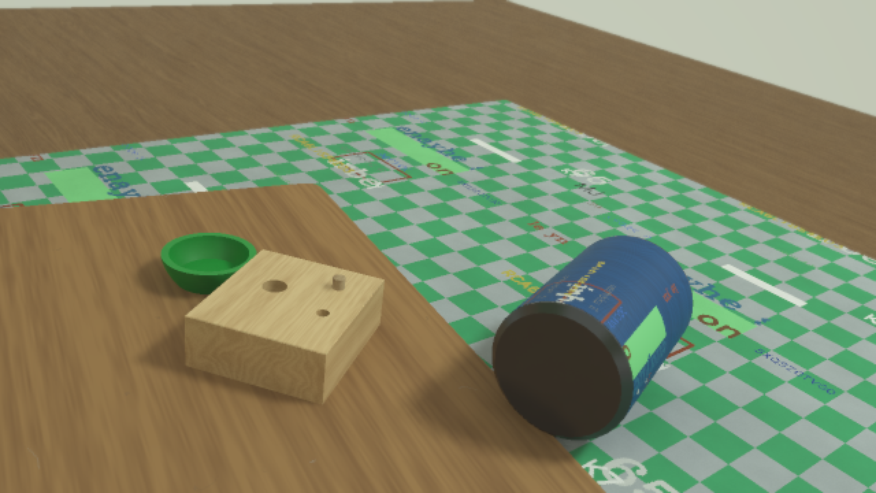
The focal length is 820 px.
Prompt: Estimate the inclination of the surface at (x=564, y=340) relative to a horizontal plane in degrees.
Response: 90°

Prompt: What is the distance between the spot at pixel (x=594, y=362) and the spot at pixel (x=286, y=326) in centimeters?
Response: 15.5 cm

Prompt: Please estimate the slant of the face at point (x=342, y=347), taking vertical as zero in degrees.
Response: 1°

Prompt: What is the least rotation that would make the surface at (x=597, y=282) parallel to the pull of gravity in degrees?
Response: 89°

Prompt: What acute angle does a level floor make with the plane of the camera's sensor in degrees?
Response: 64°

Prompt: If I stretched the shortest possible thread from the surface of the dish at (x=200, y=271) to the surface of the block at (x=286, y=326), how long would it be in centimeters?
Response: 0.8 cm

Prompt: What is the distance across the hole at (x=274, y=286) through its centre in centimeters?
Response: 1.4 cm

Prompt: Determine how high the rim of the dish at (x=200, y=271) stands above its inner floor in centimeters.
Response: 1.4 cm

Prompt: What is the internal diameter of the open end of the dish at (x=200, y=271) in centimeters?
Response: 4.8 cm

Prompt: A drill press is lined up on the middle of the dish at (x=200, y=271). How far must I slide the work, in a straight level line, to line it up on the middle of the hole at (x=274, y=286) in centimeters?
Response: 7.4 cm

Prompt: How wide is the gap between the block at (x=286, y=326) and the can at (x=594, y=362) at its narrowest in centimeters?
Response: 7.5 cm

